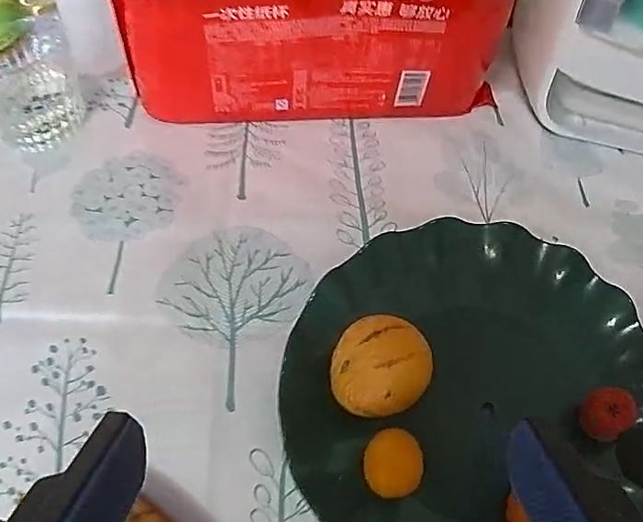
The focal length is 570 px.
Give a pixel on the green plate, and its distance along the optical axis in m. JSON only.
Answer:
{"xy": [551, 285], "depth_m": 0.352}

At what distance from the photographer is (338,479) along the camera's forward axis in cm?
27.7

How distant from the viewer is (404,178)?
421 mm

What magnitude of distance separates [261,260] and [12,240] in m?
0.188

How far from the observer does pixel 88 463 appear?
3.64 inches

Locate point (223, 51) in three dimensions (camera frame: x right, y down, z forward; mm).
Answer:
(-68, -145, 369)

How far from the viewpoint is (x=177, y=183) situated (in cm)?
40.6

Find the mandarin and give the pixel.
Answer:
(516, 517)

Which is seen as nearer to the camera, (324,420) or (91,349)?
(324,420)

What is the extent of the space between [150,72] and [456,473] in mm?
340

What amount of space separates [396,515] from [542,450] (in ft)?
0.655

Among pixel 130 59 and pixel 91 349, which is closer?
pixel 91 349

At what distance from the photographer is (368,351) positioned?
27.9cm

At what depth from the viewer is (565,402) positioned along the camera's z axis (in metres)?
0.316

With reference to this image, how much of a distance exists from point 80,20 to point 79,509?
1.494 ft

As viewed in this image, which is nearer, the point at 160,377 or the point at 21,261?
the point at 160,377

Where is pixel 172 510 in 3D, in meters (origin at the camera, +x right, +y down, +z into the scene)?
(-0.081, 0.136, 0.279)

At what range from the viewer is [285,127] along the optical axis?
0.445 metres

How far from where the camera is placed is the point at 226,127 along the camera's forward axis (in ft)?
1.453
